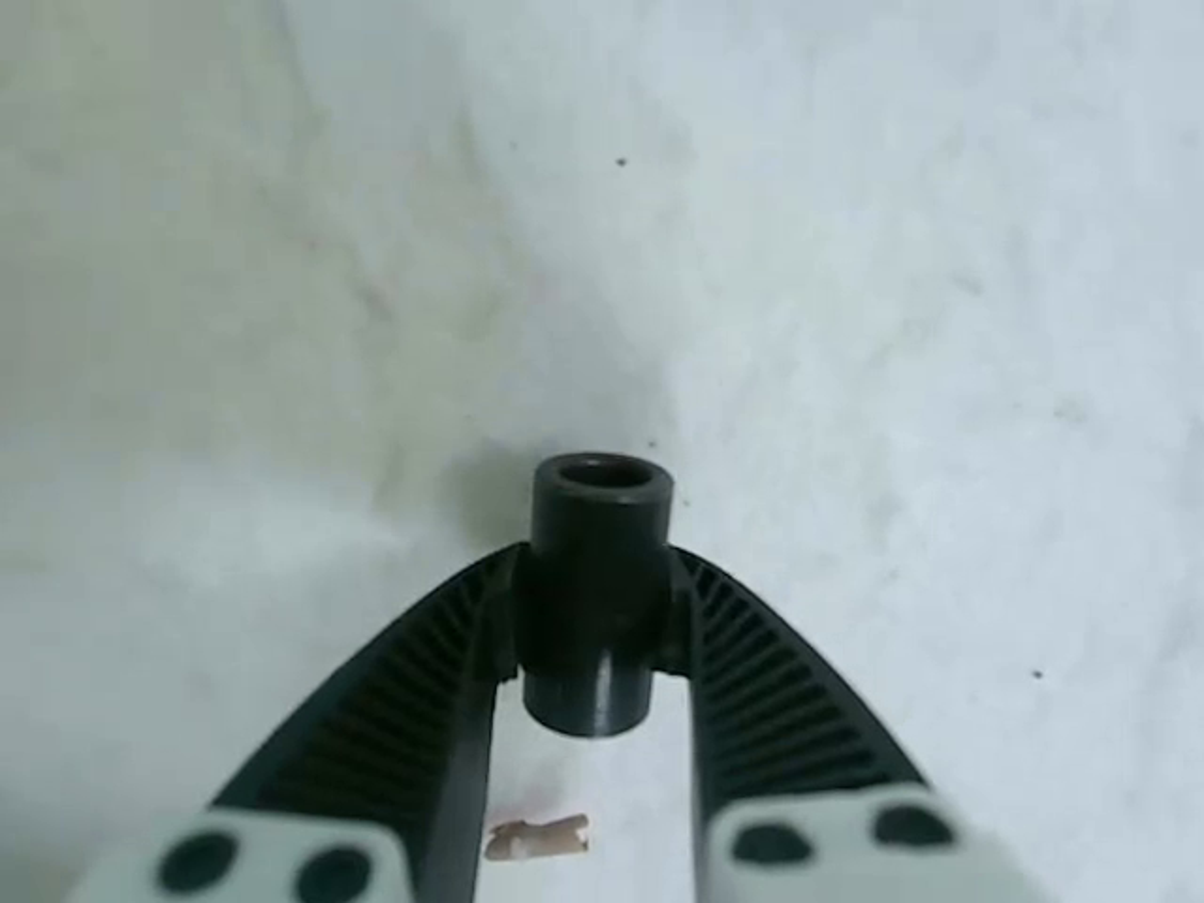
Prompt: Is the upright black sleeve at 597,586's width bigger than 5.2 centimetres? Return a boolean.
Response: False

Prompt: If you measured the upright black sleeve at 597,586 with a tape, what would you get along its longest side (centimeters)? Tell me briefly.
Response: Probably 3.9 centimetres.

